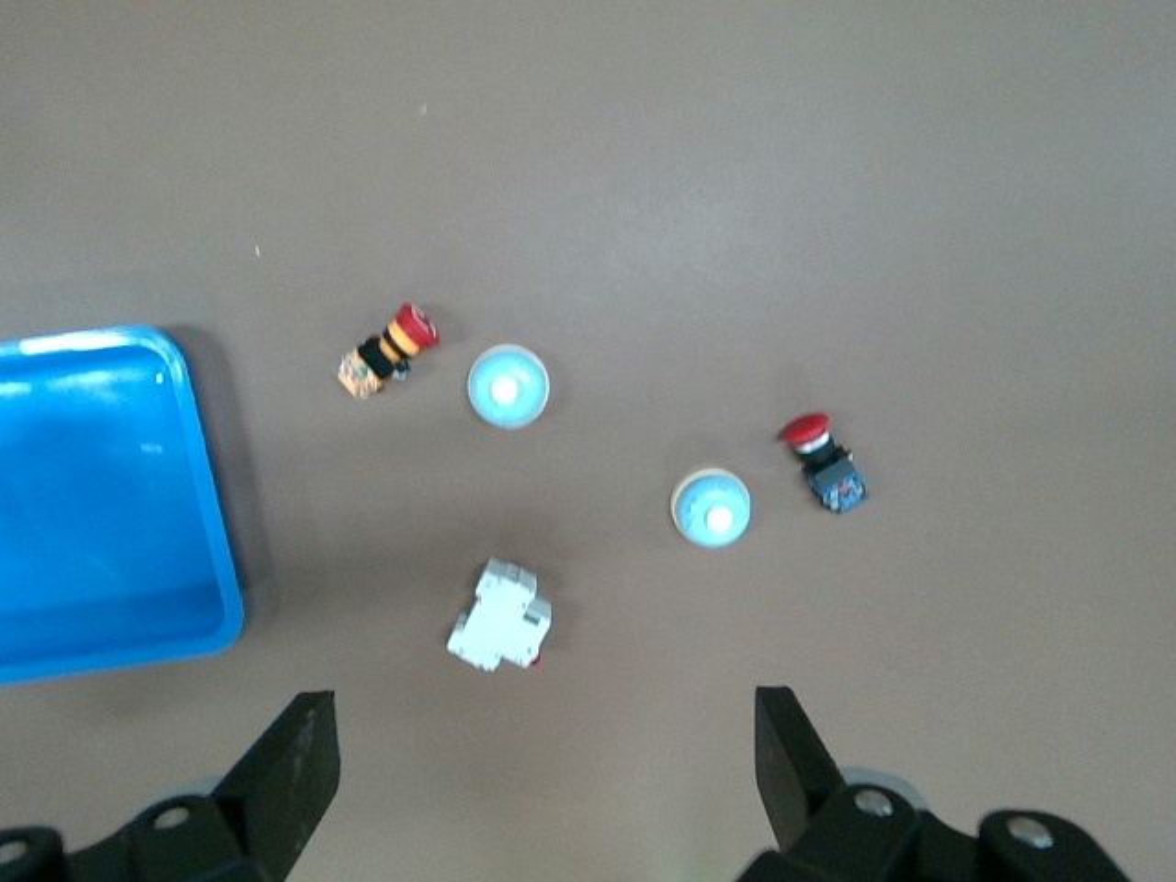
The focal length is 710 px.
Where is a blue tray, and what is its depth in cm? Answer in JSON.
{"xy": [116, 565], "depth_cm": 58.6}
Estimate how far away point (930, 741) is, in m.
0.638
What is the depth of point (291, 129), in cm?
53.1
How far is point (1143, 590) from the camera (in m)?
0.617
